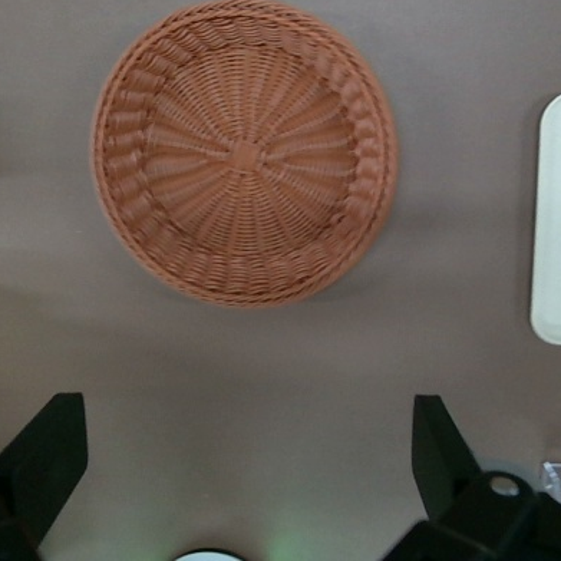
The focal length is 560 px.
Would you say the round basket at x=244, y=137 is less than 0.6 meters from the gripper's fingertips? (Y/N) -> Y
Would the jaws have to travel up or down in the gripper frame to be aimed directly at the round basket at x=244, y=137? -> up
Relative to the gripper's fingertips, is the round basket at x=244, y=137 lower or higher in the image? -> higher
